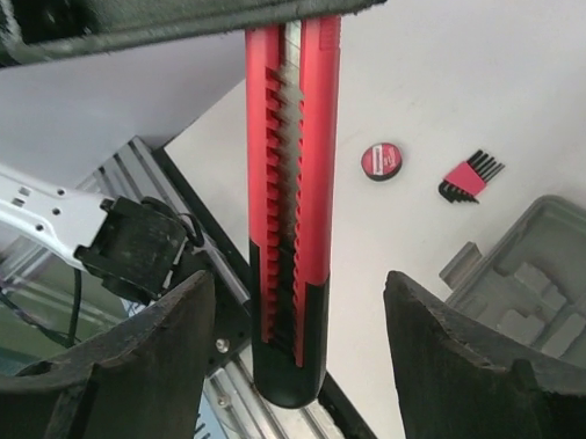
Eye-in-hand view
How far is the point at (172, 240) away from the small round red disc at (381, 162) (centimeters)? 23.0 centimetres
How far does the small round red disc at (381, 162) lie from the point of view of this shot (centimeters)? 48.4 centimetres
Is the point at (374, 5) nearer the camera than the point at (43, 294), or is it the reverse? the point at (374, 5)
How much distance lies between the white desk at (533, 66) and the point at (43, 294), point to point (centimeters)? 73.6 centimetres
